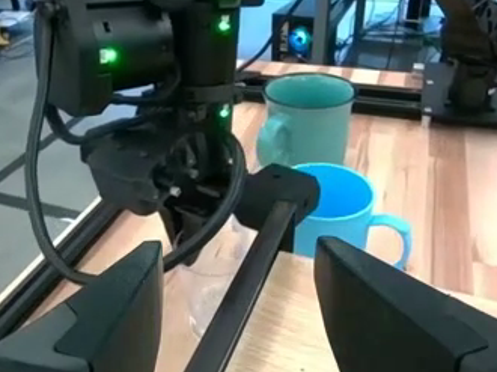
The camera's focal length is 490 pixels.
I want to know the distance between the gripper fingertips and the blue mug at pixel (x=329, y=223).
(A) 58.5 centimetres
(B) 6.9 centimetres
(C) 28.7 centimetres
(D) 14.1 centimetres
C
Is the handle at pixel (x=383, y=220) inside 64 centimetres of the manipulator's finger tips?
(A) No
(B) Yes
B
